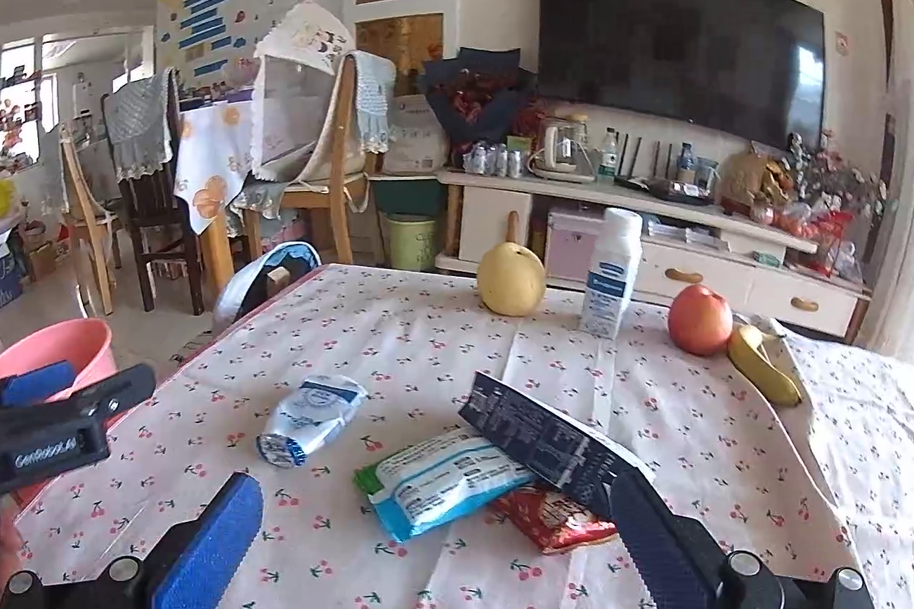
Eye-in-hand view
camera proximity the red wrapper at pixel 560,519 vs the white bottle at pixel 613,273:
red wrapper
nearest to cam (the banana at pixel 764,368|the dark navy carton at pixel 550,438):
dark navy carton
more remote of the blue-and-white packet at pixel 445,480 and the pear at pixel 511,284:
pear
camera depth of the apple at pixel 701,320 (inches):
16
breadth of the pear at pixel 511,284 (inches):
3
